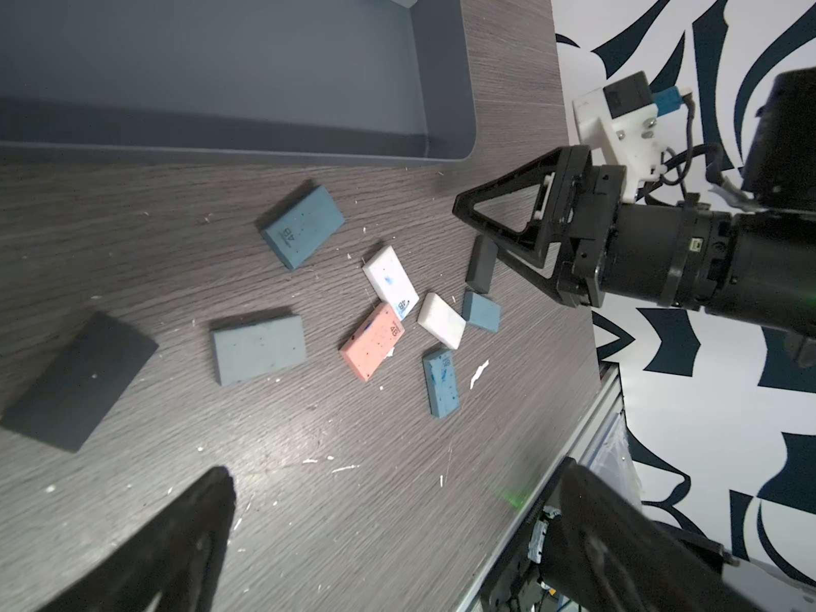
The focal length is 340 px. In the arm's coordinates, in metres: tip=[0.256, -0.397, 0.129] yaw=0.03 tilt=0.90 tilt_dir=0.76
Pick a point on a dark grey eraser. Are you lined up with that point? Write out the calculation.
Dark grey eraser: at (481, 264)
Spot straight below the gripper: (243, 413)
Error right in the picture ≈ 0.206 m
Error up in the picture ≈ 0.094 m
Picture right, in the arm's axes = (cos(yaw), sin(yaw)) = (cos(0.03), sin(0.03)) = (1.000, 0.030)
Picture up, in the arm's axes = (-sin(yaw), cos(yaw)) = (-0.030, 1.000)
Move = error right × picture right + error up × picture up = 0.206 × (1.000, 0.030) + 0.094 × (-0.030, 1.000) = (0.203, 0.100) m
Target = tip + move = (0.256, -0.397) + (0.203, 0.100) = (0.459, -0.297) m
Distance to move = √(0.203² + 0.100²) = 0.226 m
Lined up (within 0.02 m)? 0.226 ≥ 0.02, so no
